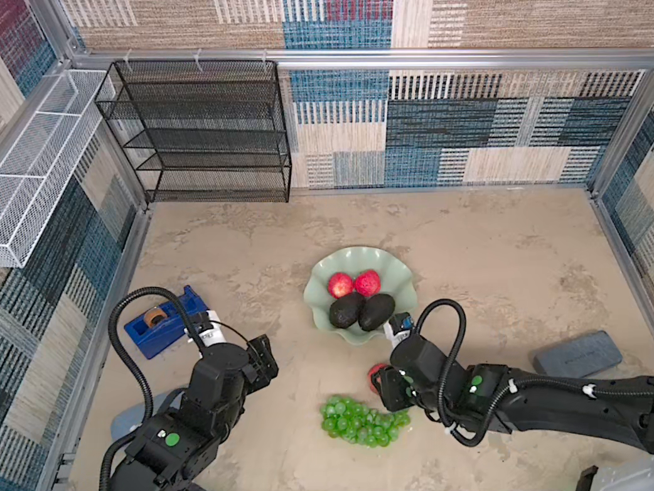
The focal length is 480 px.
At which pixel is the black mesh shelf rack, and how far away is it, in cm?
(194, 130), 113.2 cm
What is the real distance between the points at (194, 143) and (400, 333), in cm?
71.1
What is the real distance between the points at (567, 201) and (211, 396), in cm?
100.8
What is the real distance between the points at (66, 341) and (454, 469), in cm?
77.3
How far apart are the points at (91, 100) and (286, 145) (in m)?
0.406
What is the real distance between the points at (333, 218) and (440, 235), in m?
0.263
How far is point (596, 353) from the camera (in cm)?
91.8
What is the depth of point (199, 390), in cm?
58.0
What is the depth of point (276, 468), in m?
0.817
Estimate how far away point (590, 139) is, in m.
1.168
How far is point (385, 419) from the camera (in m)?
0.835
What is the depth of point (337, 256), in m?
1.034
